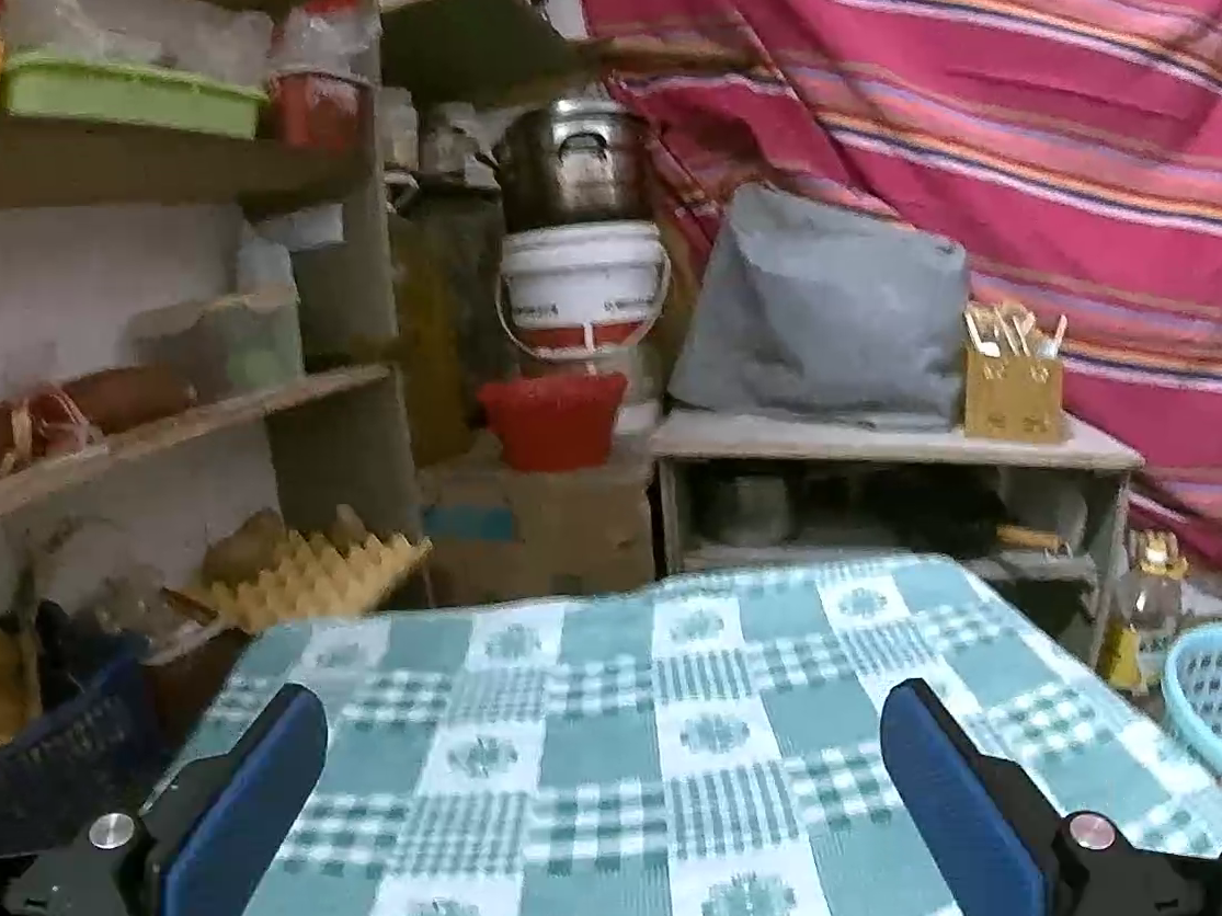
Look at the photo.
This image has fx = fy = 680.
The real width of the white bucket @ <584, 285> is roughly 30 centimetres.
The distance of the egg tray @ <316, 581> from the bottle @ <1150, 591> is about 145 centimetres.
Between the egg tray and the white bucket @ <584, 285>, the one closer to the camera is the egg tray.
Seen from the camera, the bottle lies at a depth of 98 centimetres.
